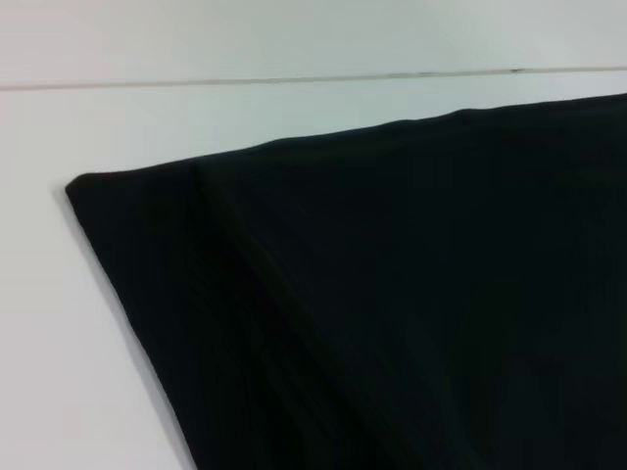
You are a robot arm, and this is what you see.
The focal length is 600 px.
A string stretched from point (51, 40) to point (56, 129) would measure 7 centimeters.
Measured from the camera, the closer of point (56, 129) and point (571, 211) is point (56, 129).
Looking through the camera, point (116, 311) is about 24 centimeters away.
